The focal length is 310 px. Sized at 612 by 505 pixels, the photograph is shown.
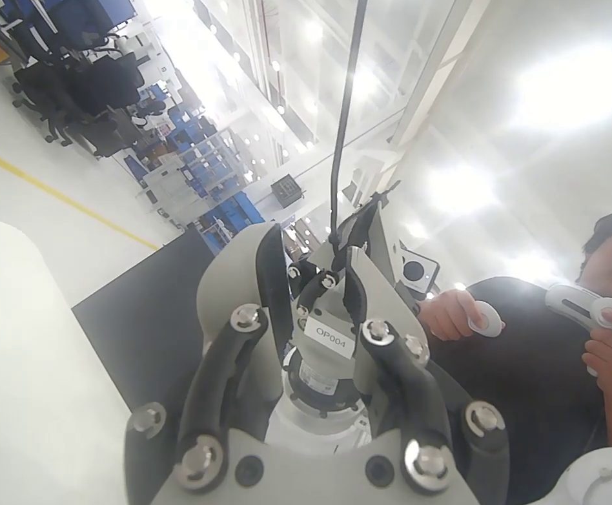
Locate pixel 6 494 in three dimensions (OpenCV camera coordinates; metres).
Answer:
(-0.302, 0.242, 0.284)

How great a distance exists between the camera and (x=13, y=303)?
466 mm

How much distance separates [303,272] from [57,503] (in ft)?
1.34

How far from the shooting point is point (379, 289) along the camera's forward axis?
108 mm

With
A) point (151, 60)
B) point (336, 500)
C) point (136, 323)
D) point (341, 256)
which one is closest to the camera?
point (336, 500)

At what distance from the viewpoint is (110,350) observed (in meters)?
0.77

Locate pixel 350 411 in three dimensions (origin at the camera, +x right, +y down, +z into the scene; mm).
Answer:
(34, 119, 227)

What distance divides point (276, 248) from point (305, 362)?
0.403 feet

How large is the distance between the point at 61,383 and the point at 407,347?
56.1 centimetres

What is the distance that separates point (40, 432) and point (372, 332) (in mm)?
490

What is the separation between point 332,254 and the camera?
0.541 ft

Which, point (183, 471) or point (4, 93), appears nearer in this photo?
point (183, 471)

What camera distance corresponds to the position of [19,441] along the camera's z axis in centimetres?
33.7

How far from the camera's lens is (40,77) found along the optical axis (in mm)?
2709

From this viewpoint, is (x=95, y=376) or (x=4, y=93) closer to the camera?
(x=95, y=376)

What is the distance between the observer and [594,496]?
0.29 meters

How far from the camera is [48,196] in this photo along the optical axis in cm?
221.5

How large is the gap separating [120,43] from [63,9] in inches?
24.55

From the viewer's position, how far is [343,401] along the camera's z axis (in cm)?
21.8

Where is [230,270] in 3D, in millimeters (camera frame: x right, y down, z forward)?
(-26, 6, 109)

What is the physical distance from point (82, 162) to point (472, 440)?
162.83 inches

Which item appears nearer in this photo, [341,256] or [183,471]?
[183,471]

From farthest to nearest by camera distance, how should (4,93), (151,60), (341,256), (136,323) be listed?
1. (151,60)
2. (4,93)
3. (136,323)
4. (341,256)
